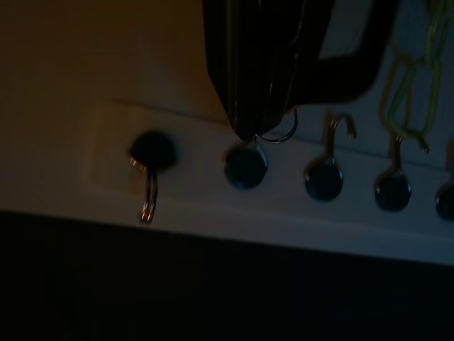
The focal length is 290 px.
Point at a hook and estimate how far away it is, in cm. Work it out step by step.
Location: (245, 164)
Edge pixels: (235, 146), (255, 186)
Apparent size = √((255 − 235)² + (186 − 146)²) = 45 px
Actual size ≈ 2.4 cm
Distance from the camera = focal length × actual size ÷ apparent size = 290 × 2.4 ÷ 45 = 15.5 cm
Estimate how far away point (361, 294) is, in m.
0.18
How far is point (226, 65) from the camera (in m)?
0.07
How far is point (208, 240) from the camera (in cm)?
15.9
